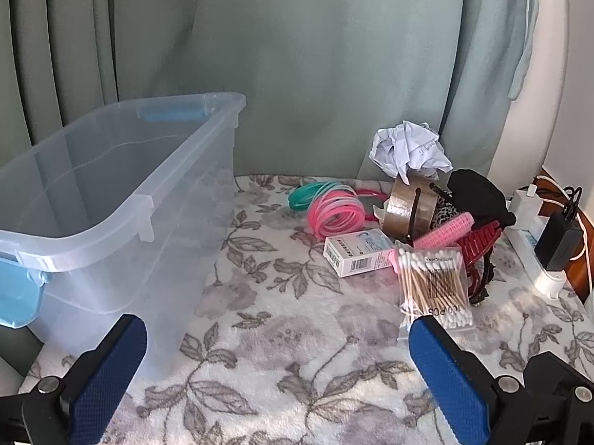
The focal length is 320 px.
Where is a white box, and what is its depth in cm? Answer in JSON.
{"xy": [360, 252], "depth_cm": 32.4}
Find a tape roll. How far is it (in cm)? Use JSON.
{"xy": [411, 206], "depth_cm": 33.5}
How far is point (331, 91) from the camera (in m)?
0.41
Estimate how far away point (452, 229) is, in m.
0.30
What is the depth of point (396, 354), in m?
0.25
